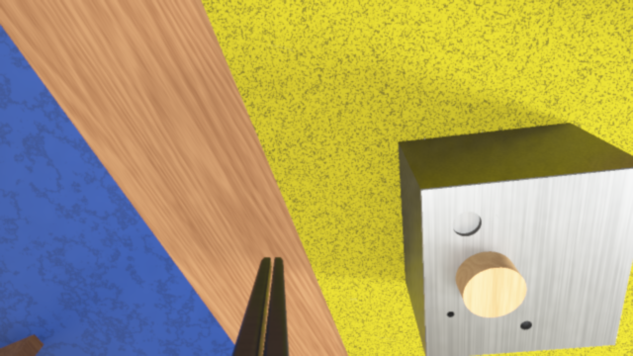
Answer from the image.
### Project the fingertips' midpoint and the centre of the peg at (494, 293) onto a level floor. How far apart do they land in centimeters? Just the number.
13.1

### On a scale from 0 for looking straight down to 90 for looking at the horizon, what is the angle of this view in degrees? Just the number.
24

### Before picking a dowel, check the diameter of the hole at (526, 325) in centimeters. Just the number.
0.7

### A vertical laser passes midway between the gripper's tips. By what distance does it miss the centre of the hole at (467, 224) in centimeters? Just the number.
10.1

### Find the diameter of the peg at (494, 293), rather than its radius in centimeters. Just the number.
3.3

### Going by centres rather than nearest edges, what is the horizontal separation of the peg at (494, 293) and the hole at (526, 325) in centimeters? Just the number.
4.7

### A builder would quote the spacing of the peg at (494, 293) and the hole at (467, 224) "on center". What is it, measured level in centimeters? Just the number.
3.7

